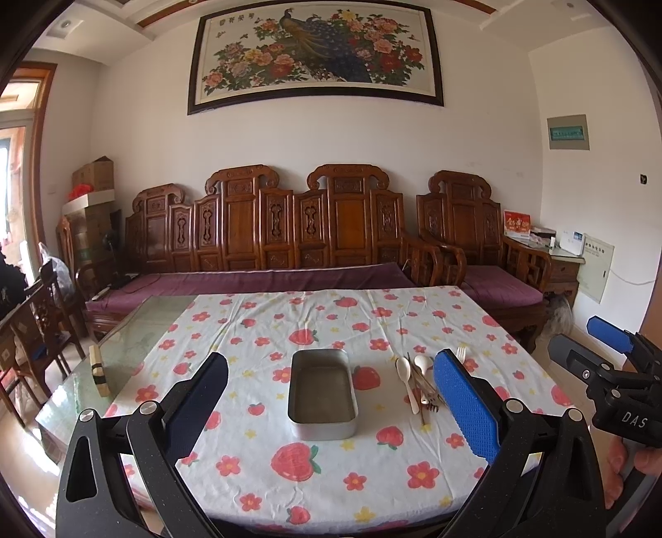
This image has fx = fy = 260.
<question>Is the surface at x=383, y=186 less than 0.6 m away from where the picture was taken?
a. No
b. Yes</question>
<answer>a. No</answer>
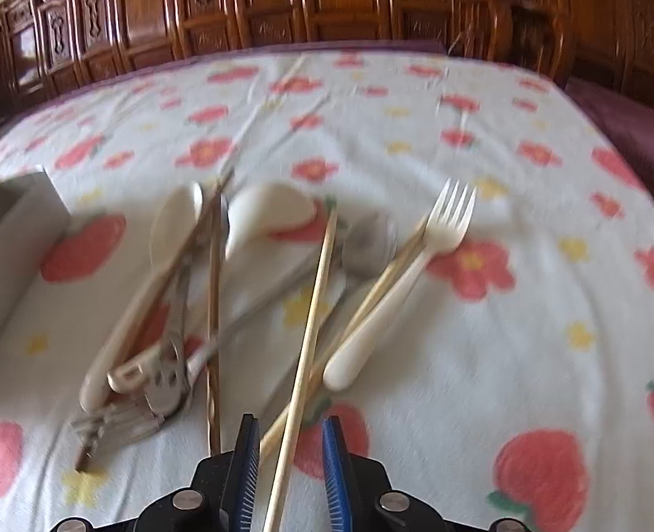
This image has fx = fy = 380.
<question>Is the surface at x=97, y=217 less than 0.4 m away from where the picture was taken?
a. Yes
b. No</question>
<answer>a. Yes</answer>
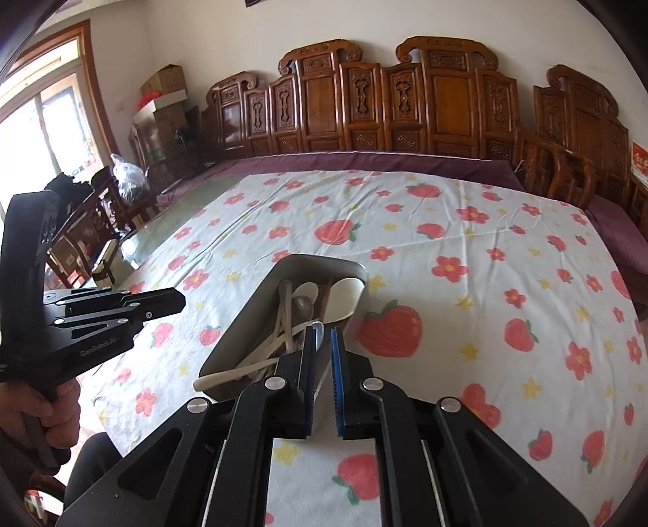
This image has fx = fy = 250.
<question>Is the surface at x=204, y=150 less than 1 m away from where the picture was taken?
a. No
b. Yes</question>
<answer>a. No</answer>
